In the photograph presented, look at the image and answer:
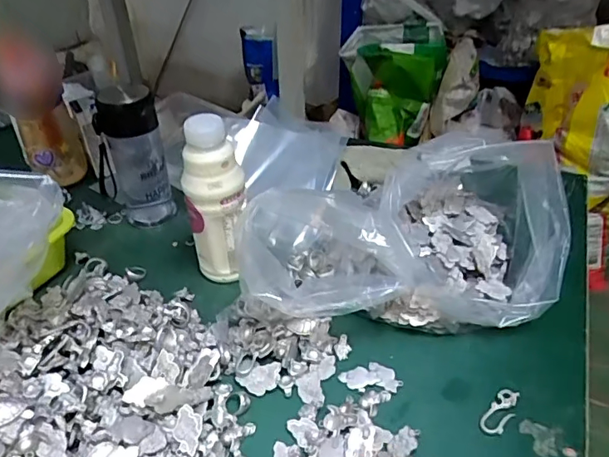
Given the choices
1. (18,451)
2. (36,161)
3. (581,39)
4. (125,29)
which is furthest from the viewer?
(581,39)

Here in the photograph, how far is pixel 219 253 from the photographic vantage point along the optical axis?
0.578 m

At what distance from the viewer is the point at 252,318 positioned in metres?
0.535

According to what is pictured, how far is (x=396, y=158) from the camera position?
0.761 meters

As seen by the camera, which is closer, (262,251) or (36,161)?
(262,251)

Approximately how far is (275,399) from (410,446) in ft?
0.417

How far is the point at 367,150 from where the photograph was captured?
77.5cm

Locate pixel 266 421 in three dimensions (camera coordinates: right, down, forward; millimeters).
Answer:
(-34, 174, 456)

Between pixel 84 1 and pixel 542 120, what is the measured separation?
179.9cm

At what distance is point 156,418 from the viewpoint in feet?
1.399

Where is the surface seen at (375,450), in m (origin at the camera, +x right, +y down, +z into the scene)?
(0.060, 0.186, 0.424)

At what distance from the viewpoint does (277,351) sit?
0.498m

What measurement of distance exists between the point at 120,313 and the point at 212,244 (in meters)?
0.123

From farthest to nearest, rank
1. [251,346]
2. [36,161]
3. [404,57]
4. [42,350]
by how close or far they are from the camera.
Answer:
[404,57] > [36,161] > [251,346] > [42,350]

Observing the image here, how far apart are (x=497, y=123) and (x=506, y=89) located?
12.4 cm

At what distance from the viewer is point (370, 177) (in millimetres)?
740

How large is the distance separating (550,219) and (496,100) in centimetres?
130.3

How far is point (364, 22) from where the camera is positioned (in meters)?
1.824

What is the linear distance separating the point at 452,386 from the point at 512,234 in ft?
0.730

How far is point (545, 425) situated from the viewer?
1.456 feet

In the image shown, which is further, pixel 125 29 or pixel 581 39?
pixel 581 39

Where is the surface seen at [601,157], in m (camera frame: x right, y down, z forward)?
(0.871, -0.209, 1.490)

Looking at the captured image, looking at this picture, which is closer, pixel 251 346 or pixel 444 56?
pixel 251 346
